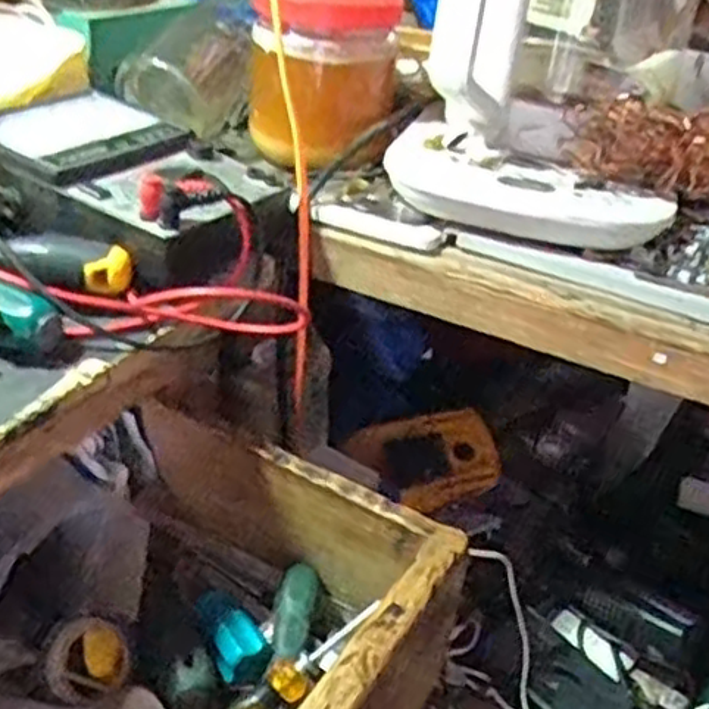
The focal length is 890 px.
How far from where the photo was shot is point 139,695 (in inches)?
17.57

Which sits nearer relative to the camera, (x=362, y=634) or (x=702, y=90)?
(x=362, y=634)

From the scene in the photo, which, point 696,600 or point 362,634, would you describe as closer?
point 362,634

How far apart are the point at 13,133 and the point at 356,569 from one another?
307mm

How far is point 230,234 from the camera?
469mm

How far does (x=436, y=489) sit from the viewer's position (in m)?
0.835

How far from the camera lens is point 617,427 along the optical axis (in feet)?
2.801

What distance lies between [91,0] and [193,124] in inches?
4.81

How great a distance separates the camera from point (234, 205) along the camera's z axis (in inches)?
18.21

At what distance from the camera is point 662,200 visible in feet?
1.638

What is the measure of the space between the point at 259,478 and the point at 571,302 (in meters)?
0.199

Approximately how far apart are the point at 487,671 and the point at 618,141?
1.427 feet

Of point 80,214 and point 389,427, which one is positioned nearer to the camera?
point 80,214

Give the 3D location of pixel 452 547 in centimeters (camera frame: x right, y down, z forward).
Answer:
(4.9, 9.7, 44.6)

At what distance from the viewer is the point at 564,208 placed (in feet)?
1.602

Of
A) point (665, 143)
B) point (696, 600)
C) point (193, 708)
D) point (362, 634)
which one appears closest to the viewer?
point (362, 634)

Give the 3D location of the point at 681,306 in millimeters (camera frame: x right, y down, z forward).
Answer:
(171, -25, 465)

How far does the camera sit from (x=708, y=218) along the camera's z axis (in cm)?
50.9

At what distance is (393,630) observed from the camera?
0.404 meters

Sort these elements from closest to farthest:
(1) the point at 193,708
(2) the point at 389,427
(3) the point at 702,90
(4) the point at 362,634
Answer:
(4) the point at 362,634
(1) the point at 193,708
(3) the point at 702,90
(2) the point at 389,427

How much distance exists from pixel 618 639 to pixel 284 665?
1.240ft

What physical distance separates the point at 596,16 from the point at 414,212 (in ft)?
0.853

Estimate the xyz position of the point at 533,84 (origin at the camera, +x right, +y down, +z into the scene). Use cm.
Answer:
(11.3, -17.0, 56.2)
